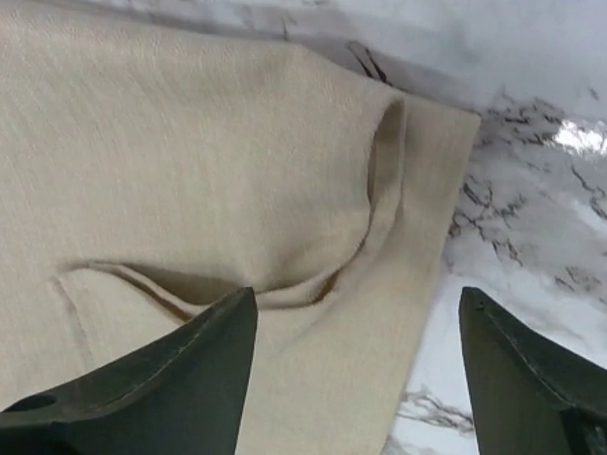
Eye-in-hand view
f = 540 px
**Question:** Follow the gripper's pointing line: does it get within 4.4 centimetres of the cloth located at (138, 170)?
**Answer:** No.

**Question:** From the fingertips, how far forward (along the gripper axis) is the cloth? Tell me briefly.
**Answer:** Estimated 7.4 centimetres.

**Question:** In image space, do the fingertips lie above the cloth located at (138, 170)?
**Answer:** No.

